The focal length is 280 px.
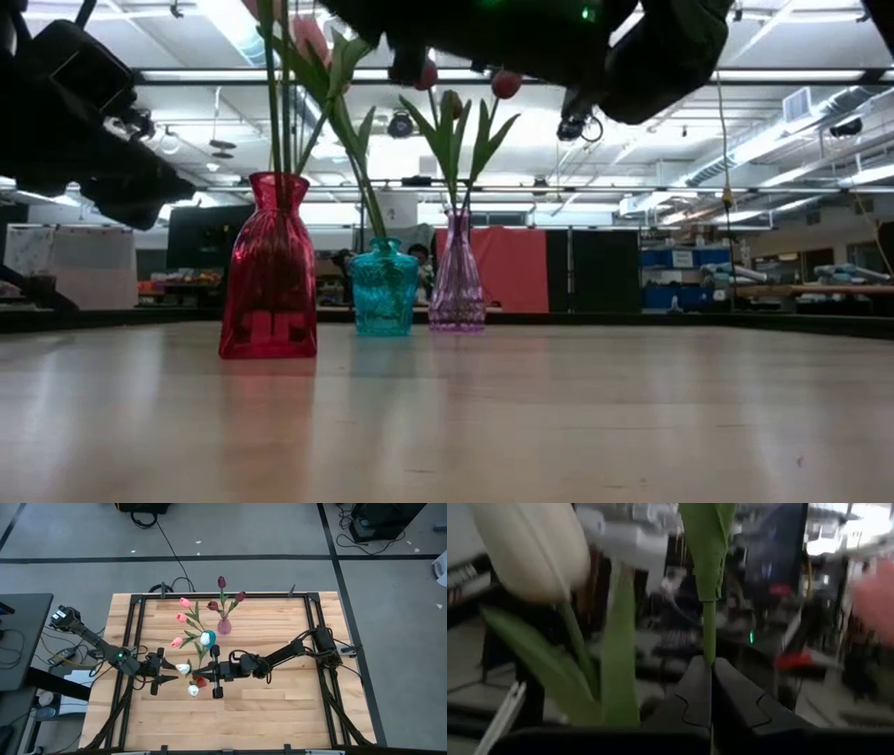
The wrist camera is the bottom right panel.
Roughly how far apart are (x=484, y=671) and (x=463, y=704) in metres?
2.913

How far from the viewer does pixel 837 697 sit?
369.3 centimetres

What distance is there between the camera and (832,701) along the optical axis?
11.511 feet

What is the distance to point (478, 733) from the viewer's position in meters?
0.474

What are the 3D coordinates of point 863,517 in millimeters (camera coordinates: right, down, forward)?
(2821, -1632, 3929)

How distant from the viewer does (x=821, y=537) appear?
418.8 centimetres

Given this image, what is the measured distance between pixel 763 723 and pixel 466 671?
11.575 ft

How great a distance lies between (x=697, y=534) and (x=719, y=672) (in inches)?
1.95

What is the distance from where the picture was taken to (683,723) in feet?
0.199

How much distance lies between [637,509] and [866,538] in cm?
349.7

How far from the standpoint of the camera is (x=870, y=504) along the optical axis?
151.06 inches

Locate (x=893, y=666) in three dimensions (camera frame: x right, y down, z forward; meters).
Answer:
(3.182, 0.540, 3.859)

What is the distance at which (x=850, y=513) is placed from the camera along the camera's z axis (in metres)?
3.980

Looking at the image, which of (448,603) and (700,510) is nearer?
(700,510)

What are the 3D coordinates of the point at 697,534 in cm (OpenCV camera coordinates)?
(1.0, -3.4, 10.0)

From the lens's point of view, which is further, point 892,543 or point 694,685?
point 892,543

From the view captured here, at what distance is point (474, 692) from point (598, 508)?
314.2 centimetres

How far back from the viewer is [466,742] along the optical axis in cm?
47.0

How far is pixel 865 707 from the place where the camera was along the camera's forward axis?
3.384 metres

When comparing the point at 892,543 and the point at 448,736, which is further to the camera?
the point at 892,543

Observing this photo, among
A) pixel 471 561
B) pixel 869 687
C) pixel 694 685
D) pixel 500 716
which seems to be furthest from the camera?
pixel 869 687

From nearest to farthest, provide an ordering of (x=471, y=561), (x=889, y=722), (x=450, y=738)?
(x=450, y=738) < (x=471, y=561) < (x=889, y=722)

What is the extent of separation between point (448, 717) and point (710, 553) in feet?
1.928
